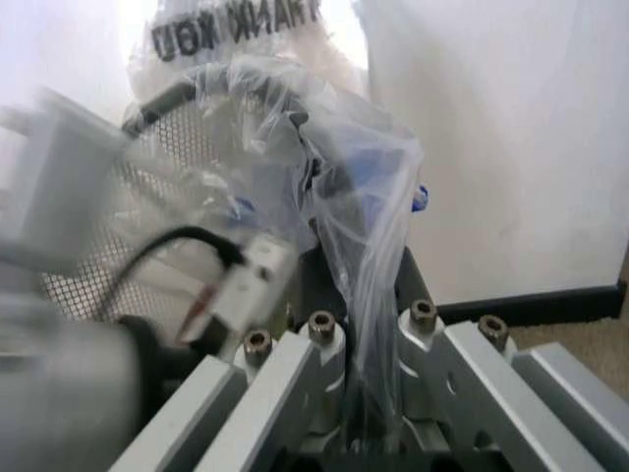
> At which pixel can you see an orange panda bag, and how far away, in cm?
can't see any orange panda bag
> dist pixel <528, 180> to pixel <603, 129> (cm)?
9.8 cm
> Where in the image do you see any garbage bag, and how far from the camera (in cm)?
<369, 206>, 10.8 cm
